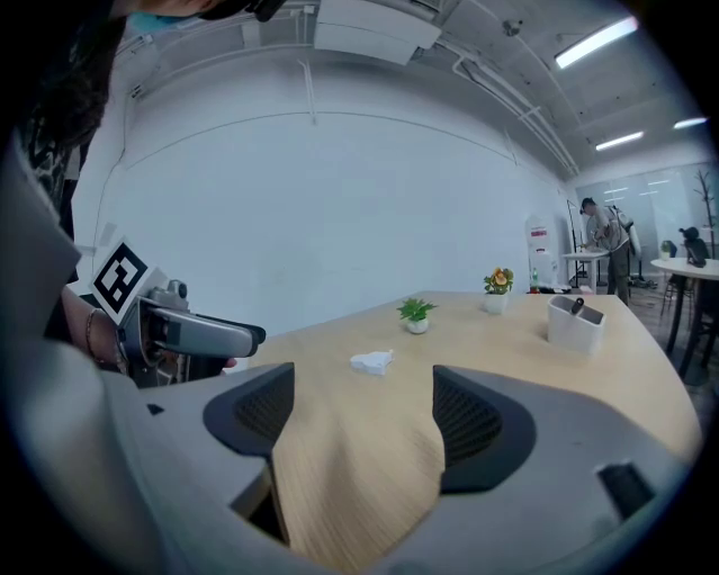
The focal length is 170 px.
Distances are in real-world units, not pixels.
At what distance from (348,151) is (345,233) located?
0.619 meters

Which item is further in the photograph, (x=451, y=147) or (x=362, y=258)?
(x=451, y=147)

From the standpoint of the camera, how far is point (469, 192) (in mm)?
1287

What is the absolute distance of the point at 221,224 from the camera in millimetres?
811

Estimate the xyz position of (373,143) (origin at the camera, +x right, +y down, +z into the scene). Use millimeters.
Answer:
(101, -1077, 1030)

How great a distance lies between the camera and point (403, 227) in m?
1.112

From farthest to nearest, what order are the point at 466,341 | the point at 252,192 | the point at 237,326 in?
the point at 252,192
the point at 466,341
the point at 237,326

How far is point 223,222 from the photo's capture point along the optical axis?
0.815 m

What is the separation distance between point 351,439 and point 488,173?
2.377 m

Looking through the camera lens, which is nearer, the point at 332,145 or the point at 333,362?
the point at 333,362

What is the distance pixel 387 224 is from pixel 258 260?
0.840 metres

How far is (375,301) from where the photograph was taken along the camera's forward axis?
1.078 m

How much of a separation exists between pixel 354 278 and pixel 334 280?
126 mm

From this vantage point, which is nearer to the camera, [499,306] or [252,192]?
[499,306]

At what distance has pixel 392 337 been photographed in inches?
19.44

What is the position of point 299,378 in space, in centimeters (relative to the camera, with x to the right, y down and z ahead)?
(-13.2, 20.3, 34.1)

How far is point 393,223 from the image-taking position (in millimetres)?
1090

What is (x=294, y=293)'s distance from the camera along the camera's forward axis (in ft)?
3.114

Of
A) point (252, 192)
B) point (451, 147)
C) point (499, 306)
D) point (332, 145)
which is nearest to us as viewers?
point (499, 306)

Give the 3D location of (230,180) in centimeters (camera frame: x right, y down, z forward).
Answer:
(-82.0, -67.0, 80.2)

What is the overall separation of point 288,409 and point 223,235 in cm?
113.0

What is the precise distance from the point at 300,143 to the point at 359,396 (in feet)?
4.547

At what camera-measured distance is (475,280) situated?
1317 millimetres
